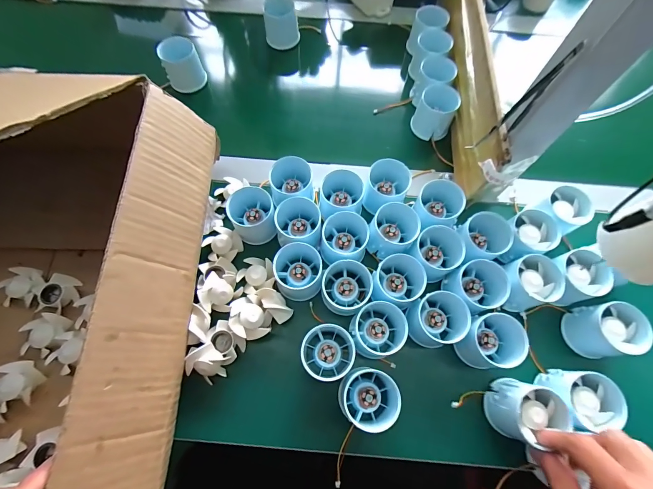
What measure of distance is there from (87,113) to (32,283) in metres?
0.254

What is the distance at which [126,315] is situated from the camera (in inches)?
9.96

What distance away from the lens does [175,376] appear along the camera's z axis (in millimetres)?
284

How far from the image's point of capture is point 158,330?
0.900 feet

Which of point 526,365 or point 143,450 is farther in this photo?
point 526,365

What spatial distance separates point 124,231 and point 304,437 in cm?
27.6

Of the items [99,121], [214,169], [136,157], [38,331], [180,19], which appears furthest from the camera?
[180,19]

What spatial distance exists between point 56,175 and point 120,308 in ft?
1.034

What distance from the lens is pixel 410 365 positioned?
0.350 meters

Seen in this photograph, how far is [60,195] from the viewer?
1.485 ft

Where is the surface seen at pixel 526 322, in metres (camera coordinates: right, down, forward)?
(0.230, 0.090, 0.362)

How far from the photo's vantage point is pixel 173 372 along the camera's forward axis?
0.282 metres

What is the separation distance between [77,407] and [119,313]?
0.066 meters

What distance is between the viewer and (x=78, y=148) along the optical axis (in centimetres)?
45.7

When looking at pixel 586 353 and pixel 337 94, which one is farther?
pixel 337 94

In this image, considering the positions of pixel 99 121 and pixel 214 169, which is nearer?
pixel 214 169

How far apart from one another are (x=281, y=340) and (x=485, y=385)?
0.228 metres

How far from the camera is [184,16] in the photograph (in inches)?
25.93

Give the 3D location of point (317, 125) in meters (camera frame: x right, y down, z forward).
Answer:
(-0.030, -0.417, 1.108)

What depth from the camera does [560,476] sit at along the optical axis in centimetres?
25.1

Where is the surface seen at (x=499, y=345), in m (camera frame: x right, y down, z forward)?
(0.186, 0.109, 0.339)

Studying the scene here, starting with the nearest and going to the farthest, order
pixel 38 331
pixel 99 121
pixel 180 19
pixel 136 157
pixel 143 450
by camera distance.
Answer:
pixel 143 450, pixel 136 157, pixel 38 331, pixel 99 121, pixel 180 19

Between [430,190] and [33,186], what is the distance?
506mm
